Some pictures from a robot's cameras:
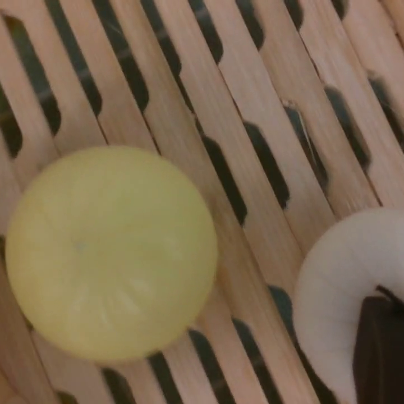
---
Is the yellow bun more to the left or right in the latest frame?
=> left
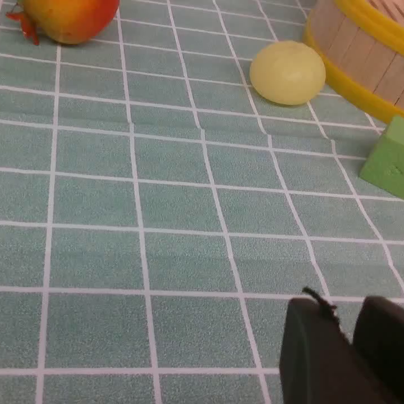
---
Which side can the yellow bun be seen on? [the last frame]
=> right
